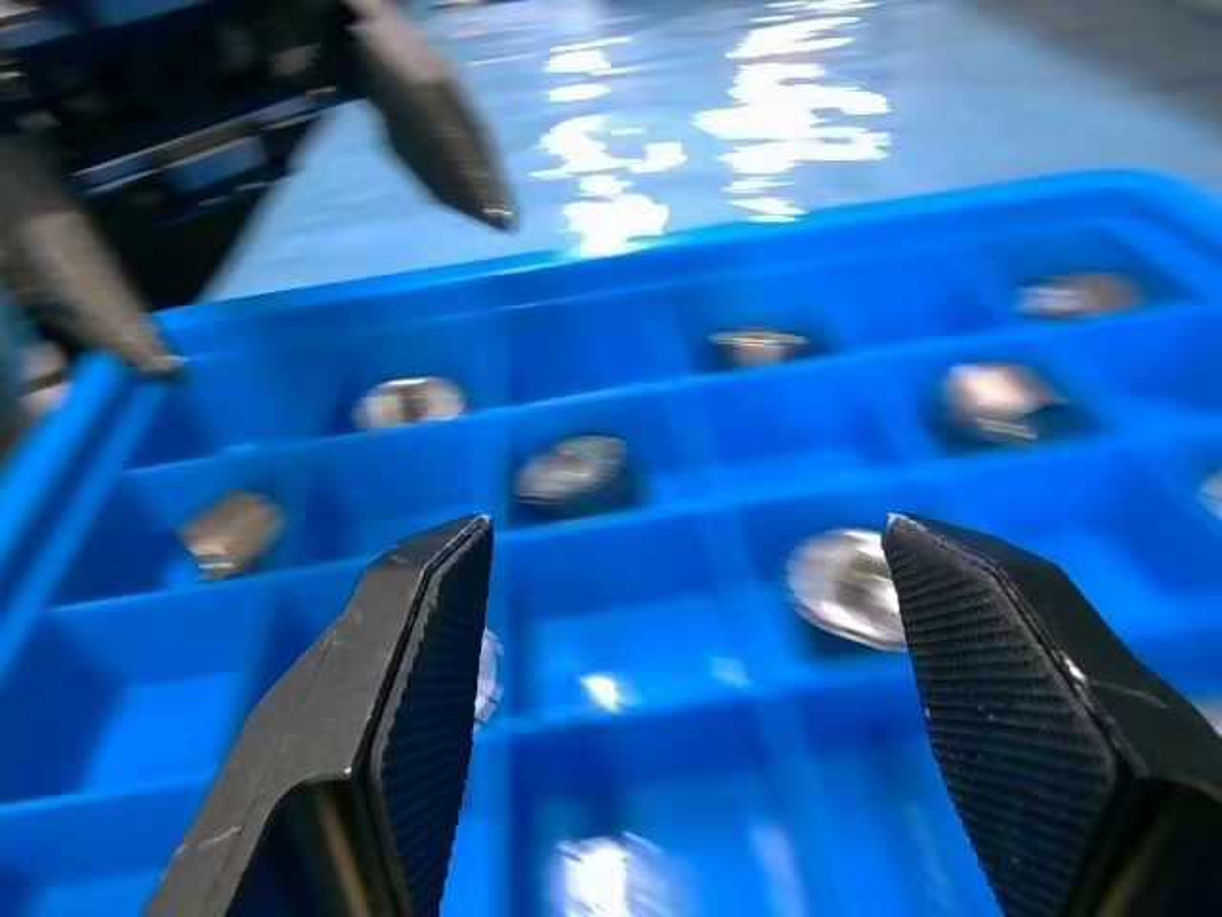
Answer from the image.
The real-world width of the shiny silver short-cylinder roller near (226, 539) is close to 2.2 cm.
